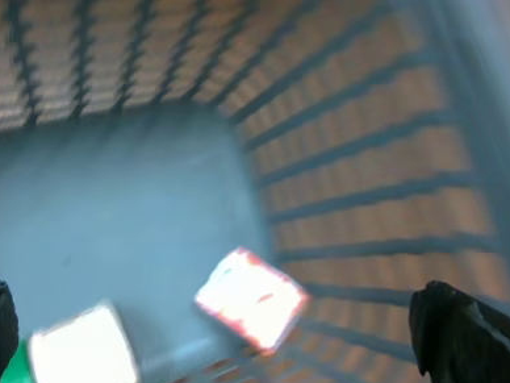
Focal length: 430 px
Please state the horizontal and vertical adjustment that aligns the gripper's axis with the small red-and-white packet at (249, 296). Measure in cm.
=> Move 2.7 cm to the right and 20.7 cm down.
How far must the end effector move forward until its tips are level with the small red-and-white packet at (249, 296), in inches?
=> Approximately 8.4 in.
